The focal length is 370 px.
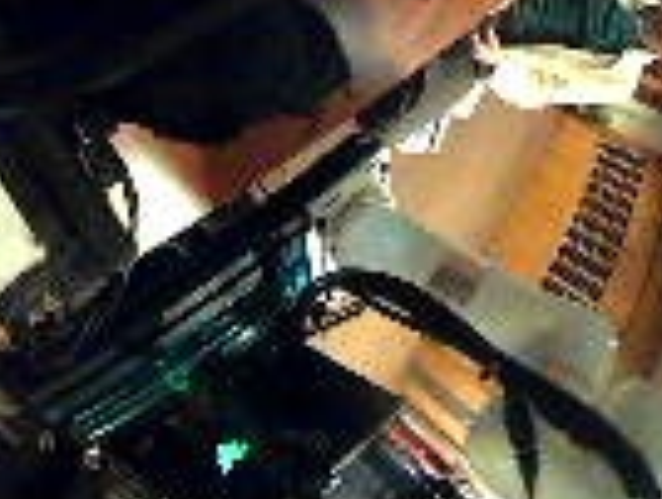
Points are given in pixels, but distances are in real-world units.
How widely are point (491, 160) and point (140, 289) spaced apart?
371.1 cm

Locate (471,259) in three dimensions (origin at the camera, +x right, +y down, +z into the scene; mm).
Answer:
(138, 13, 386)

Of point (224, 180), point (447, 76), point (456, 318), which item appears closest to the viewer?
point (224, 180)

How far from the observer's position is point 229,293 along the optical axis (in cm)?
36.7

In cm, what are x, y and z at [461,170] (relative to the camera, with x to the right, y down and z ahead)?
(103.6, -55.3, 299.0)

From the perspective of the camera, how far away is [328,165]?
418 mm

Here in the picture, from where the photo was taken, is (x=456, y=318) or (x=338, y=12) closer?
(x=338, y=12)

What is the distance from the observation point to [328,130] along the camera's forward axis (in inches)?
10.45

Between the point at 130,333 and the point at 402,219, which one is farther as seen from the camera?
the point at 402,219

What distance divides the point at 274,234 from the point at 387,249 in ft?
0.386

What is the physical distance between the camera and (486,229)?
4.493 metres

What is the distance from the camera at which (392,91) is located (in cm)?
84.4

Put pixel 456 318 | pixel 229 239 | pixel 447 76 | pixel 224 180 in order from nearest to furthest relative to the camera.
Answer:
pixel 224 180, pixel 456 318, pixel 229 239, pixel 447 76

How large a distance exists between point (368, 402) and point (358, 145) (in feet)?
0.950

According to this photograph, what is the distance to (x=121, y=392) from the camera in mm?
334

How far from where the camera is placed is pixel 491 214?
436.9 cm

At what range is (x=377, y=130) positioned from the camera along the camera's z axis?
32.67 inches

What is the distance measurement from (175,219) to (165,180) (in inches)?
1.10

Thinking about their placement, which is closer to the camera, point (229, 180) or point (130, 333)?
point (229, 180)

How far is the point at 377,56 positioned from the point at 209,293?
0.253 metres

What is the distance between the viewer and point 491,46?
82.1 centimetres

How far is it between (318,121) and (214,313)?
21.9 cm

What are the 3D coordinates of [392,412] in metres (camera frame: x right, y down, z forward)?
(0.076, 0.175, 0.421)
